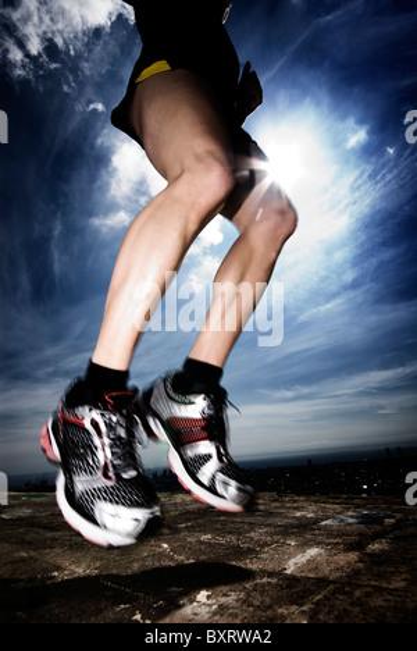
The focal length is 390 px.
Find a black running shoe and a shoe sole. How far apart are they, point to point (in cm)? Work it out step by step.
Black running shoe: pixel (100, 468), depth ≈ 53.4 cm
Shoe sole: pixel (75, 516), depth ≈ 53.4 cm
Difference across the image ≈ 7.6 cm
Depth difference = 53.4 − 53.4 = 0.0 cm
Distance = √(difference across the image² + depth difference²) = √(7.6² + 0.0²) = 7.6 cm
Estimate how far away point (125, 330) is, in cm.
55.3
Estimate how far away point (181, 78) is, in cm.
66.3
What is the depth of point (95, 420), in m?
0.55
